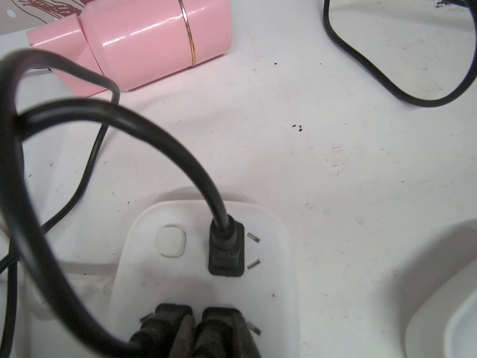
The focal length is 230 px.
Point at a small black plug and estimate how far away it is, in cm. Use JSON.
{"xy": [232, 269], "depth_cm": 11.5}
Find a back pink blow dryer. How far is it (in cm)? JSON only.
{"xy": [136, 41], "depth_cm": 18.0}
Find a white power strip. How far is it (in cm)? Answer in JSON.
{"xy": [156, 279], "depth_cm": 12.1}
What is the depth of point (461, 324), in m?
0.10
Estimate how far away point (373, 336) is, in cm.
12.4
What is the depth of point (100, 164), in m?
0.19
